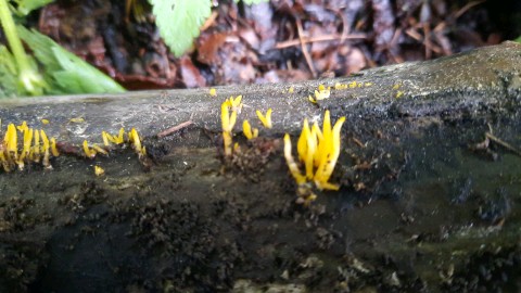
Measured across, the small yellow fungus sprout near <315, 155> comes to 0.9 centimetres.
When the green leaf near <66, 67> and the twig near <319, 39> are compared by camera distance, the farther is the twig.
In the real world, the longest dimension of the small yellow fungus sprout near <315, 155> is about 1.6 centimetres.
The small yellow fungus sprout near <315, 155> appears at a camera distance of 11.8 centimetres.
